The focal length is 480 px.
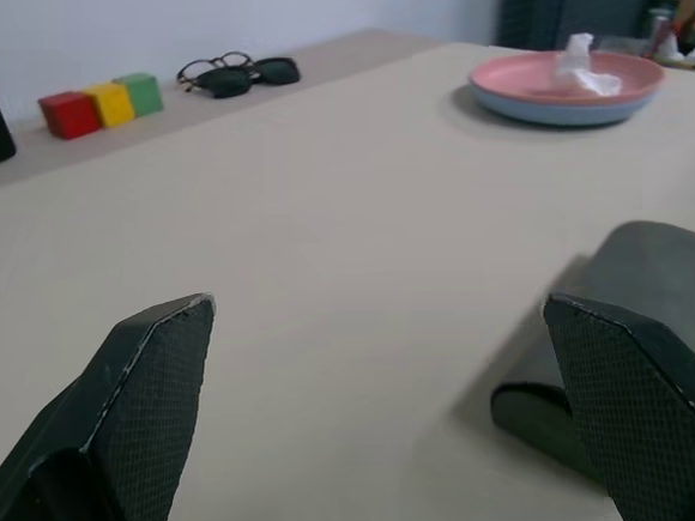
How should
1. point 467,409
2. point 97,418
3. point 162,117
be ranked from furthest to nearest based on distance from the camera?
1. point 162,117
2. point 467,409
3. point 97,418

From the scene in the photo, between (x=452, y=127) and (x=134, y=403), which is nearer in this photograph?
(x=134, y=403)

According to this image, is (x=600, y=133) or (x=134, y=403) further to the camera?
(x=600, y=133)

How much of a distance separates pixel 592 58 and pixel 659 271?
428 mm

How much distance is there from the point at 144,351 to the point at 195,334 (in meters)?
0.022

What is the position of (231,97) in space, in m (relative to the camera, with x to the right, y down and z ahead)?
(-0.154, -0.217, 0.626)

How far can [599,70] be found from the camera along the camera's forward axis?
0.553m

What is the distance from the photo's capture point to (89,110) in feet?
1.731

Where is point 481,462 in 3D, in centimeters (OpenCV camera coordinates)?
(5.2, 7.9, 18.3)

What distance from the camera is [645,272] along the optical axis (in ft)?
0.760

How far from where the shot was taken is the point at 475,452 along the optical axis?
18.7cm

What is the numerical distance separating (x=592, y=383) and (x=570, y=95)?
507mm

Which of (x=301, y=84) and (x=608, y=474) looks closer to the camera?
(x=608, y=474)

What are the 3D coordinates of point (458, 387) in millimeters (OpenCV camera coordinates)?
(50, 58, 214)

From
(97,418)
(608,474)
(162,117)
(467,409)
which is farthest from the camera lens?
(162,117)

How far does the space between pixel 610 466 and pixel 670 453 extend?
0.052 ft

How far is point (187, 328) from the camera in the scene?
8.6 cm

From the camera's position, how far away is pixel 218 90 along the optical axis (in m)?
0.622

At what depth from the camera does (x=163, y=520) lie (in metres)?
0.070

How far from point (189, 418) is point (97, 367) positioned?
0.023 meters

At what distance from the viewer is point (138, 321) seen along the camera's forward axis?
7.5cm

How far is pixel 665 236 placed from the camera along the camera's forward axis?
256 millimetres
